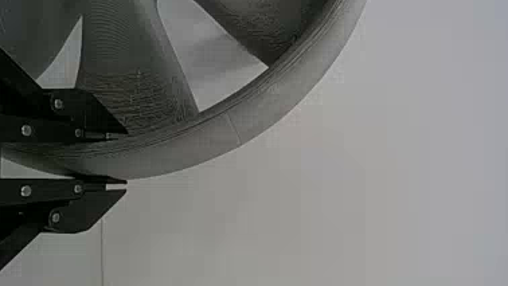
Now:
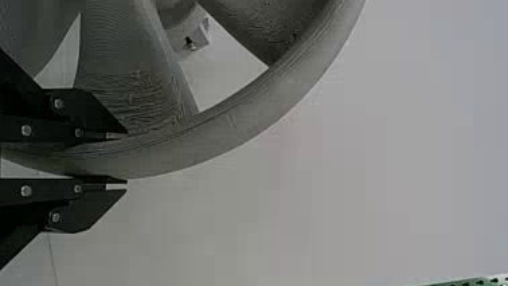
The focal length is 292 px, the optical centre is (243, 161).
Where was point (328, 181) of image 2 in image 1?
[378, 199]
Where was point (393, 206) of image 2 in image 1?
[435, 230]
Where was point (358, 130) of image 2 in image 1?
[412, 156]
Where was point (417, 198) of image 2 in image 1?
[459, 226]
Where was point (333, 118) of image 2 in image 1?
[391, 141]
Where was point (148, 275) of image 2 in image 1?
[193, 262]
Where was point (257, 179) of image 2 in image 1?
[311, 186]
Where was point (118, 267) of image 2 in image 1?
[165, 250]
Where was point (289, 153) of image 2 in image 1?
[345, 167]
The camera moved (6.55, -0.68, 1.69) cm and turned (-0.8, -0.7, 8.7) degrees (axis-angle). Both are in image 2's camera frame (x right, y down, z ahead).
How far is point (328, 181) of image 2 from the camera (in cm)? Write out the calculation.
Match in image 1: (378, 199)
Lens distortion: small
Without the rotation = (378, 199) rotated by (0.8, 0.7, -8.7) degrees = (386, 174)
Shift in x = 386 - 328 = 58 px
Pixels from centre = 386 - 243 = 143 px
Depth = (focal length · move right - pixels from centre · move ahead) / shift = (292 · 6.55 - 143 · 1.69) / 58 = (1912.6 - 241.67) / 58 = 1670.93 / 58 = 28.8 cm
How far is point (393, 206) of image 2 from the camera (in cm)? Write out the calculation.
Match in image 1: (435, 230)
Lens distortion: small
Without the rotation = (435, 230) rotated by (0.8, 0.7, -8.7) degrees = (448, 196)
Shift in x = 448 - 393 = 55 px
Pixels from centre = 448 - 243 = 205 px
Depth = (focal length · move right - pixels from centre · move ahead) / shift = (292 · 6.55 - 205 · 1.69) / 55 = (1912.6 - 346.45) / 55 = 1566.15 / 55 = 28.5 cm
